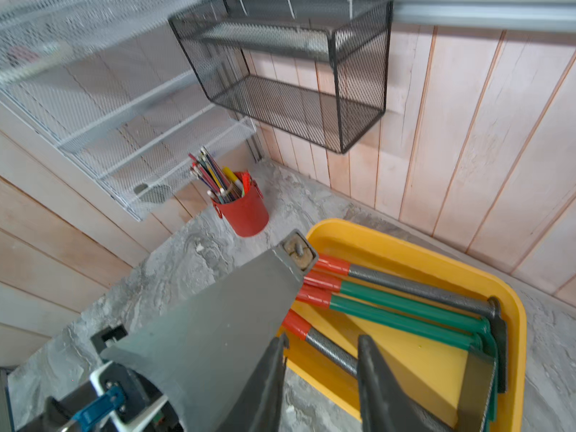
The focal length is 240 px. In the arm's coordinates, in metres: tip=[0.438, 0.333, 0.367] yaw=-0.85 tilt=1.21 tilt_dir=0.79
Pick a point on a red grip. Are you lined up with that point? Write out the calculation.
Red grip: pixel (295, 323)
Where the gripper would land if lowered straight down: (364, 424)
Offset right in the picture ≈ -0.091 m
Offset up in the picture ≈ 0.107 m
Picture right, in the arm's axes = (cos(yaw), sin(yaw)) = (cos(-0.85), sin(-0.85)) = (0.660, -0.751)
Picture up, in the arm's axes = (-sin(yaw), cos(yaw)) = (0.751, 0.660)
Move = offset right · picture right + offset up · picture up = -0.091 · (0.660, -0.751) + 0.107 · (0.751, 0.660) = (0.020, 0.139) m
Target = tip + move = (0.438, 0.333) + (0.020, 0.139) = (0.458, 0.472) m
Distance to move = √(0.020² + 0.139²) = 0.140 m
Lined up (within 0.02 m)? 0.140 ≥ 0.02, so no
